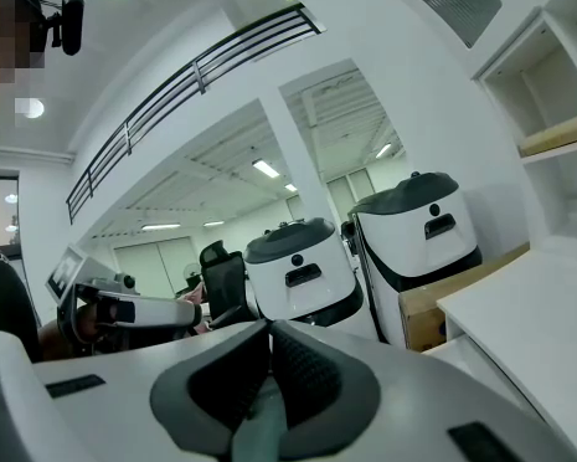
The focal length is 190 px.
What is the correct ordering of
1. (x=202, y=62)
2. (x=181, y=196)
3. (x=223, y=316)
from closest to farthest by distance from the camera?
(x=223, y=316) → (x=202, y=62) → (x=181, y=196)

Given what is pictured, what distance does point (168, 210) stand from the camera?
13.001 feet

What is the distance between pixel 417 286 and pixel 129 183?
10.798 feet

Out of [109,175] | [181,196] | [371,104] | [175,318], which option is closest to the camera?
[175,318]

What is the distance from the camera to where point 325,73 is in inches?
62.57

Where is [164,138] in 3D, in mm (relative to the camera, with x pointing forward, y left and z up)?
(1897, 1538, 1168)

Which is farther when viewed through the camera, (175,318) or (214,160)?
(214,160)

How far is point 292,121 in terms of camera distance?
1.60 meters

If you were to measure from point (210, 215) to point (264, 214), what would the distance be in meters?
1.51

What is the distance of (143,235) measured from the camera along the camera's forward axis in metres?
4.40

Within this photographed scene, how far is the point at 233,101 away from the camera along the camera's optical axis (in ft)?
5.52

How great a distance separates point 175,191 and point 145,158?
1.34 m

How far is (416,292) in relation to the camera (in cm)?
63.2

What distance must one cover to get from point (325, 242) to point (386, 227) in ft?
0.97

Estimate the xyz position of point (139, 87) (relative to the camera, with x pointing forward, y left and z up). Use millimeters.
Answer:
(2123, 2498, 2484)

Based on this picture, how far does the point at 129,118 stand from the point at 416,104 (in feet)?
12.38

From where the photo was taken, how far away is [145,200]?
306.0cm

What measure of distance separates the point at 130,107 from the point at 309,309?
3916 mm

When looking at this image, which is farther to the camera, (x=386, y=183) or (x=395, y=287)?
(x=386, y=183)

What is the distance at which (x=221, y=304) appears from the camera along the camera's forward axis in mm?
1386

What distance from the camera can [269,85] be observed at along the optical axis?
5.217 ft

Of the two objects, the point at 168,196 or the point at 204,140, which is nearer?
the point at 204,140

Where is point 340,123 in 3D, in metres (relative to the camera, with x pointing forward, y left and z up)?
(3.334, -1.056, 2.086)
